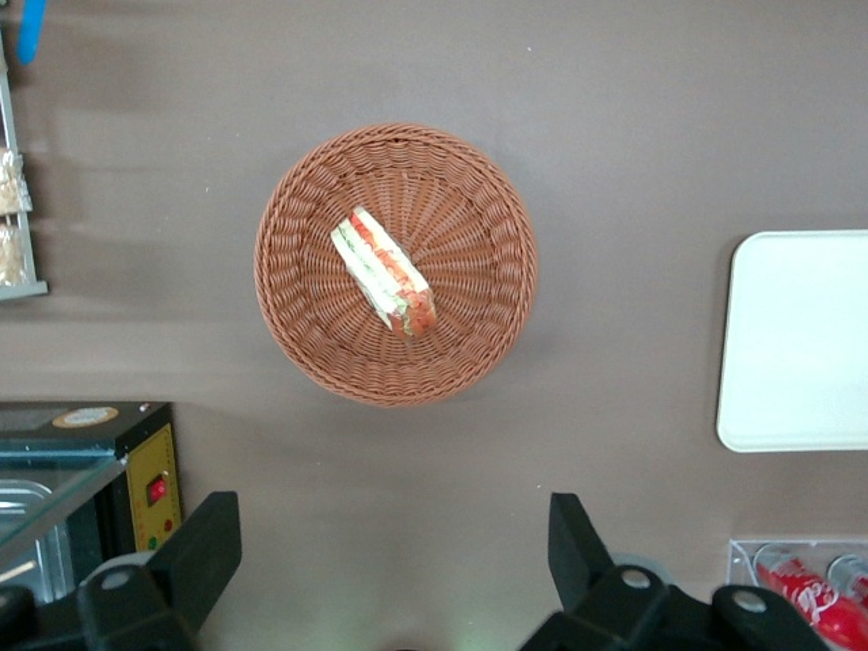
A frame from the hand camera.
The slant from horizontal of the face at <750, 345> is 0°.
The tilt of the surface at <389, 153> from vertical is 31°.
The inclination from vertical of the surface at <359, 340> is 89°.
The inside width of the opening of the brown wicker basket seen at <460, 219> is 0.27 m.
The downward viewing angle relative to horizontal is 79°.
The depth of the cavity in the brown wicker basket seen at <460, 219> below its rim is 0.04 m.
